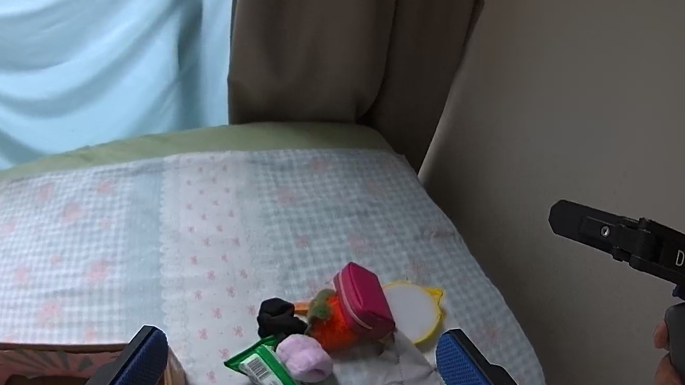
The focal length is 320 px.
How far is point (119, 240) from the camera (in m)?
0.478
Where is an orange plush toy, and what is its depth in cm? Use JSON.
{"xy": [332, 329], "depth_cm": 38.1}
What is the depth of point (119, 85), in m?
0.733
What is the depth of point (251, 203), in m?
0.564
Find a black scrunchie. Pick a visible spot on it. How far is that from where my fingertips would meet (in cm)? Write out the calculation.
Where the fingertips would meet: pixel (303, 322), depth ≈ 13.1 cm
Black scrunchie: pixel (278, 315), depth ≈ 39.2 cm
Forward = object depth − fingertip depth = 39.2 − 13.1 = 26.1 cm
Right of the fingertips ≈ -3.3 cm
Down from the fingertips ≈ 6.0 cm
Total distance = √(forward² + right² + down²) = √(26.1² + (-3.3)² + 6.0²) = 27.0 cm
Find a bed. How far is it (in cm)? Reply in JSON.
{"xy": [43, 244], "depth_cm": 44.3}
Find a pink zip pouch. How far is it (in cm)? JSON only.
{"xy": [363, 300], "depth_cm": 38.6}
